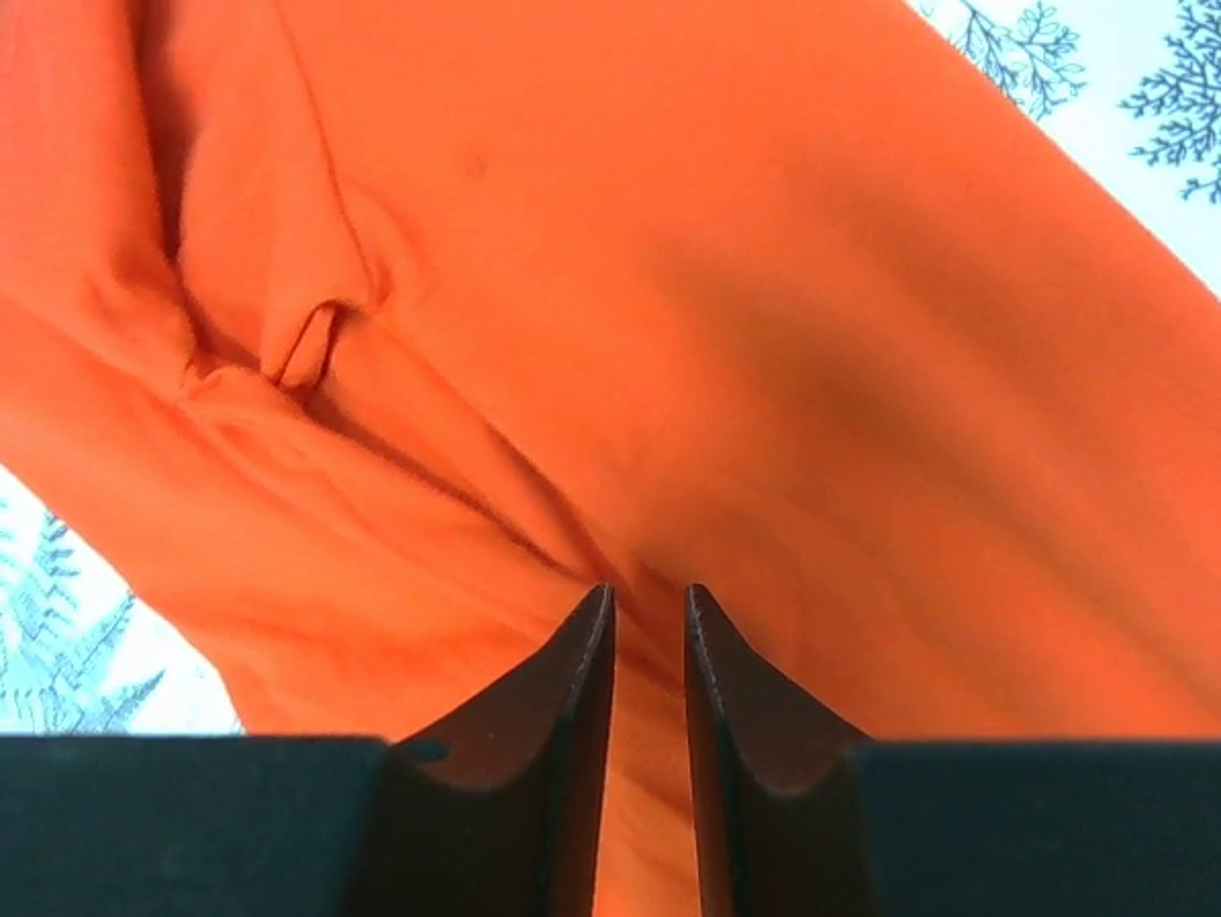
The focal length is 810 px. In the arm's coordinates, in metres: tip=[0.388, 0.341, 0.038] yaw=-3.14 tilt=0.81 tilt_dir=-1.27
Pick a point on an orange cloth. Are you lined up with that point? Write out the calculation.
Orange cloth: at (423, 317)
Where the gripper would land if lowered straight down: (662, 591)
Offset right in the image: about -0.049 m
Offset up in the image: about 0.055 m
Image right, in the arm's axes = (cos(yaw), sin(yaw)) = (cos(-3.14), sin(-3.14)) = (-1.000, -0.002)
Image up, in the arm's axes = (-sin(yaw), cos(yaw)) = (0.002, -1.000)
Move = offset right * image right + offset up * image up = -0.049 * (-1.000, -0.002) + 0.055 * (0.002, -1.000) = (0.049, -0.055) m
Goal = tip + move = (0.388, 0.341) + (0.049, -0.055) = (0.437, 0.286) m
Distance to move = sqrt(0.049^2 + (-0.055)^2) = 0.074 m
Lined up (within 0.02 m)? 0.074 >= 0.02, so no
